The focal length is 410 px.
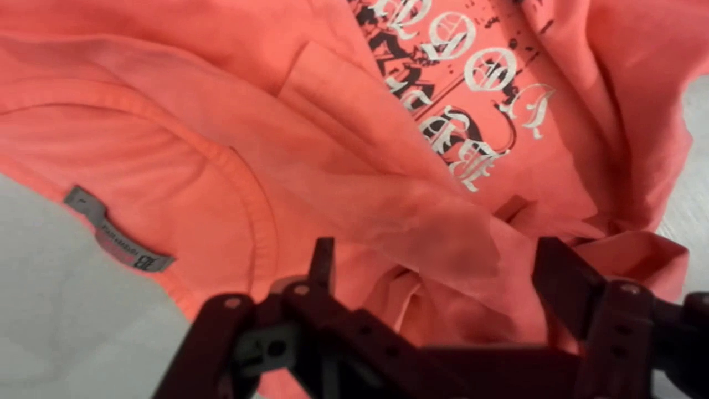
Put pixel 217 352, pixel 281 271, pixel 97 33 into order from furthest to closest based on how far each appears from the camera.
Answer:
pixel 281 271, pixel 97 33, pixel 217 352

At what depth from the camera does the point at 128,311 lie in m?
0.252

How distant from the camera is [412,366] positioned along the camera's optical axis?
0.263 feet

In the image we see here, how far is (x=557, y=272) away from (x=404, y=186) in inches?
2.84

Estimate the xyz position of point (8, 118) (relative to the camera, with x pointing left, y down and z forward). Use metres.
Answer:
(0.173, -0.041, 0.203)

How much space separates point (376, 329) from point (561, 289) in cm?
8.3

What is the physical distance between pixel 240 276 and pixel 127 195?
0.248 feet

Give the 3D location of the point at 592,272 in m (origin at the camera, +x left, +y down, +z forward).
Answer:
(-0.074, 0.023, 0.128)

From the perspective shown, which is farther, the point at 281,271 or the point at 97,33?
the point at 281,271

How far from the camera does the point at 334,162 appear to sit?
0.642ft

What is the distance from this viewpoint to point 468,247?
0.188 m

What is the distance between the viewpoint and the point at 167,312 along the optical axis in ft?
0.829

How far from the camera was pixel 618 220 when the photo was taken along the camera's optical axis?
0.226m

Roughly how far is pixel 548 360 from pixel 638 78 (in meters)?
0.151

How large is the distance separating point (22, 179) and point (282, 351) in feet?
0.631

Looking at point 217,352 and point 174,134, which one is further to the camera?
point 174,134

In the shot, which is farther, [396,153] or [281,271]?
[281,271]

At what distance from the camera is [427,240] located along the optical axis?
19.1cm

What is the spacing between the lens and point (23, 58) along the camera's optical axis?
7.66 inches

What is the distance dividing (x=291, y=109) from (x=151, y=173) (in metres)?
0.084

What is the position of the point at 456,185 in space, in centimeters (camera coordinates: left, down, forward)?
(-5.2, -0.8, 21.2)

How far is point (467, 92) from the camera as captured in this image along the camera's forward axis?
0.211m

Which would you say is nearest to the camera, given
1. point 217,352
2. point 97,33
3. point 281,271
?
point 217,352
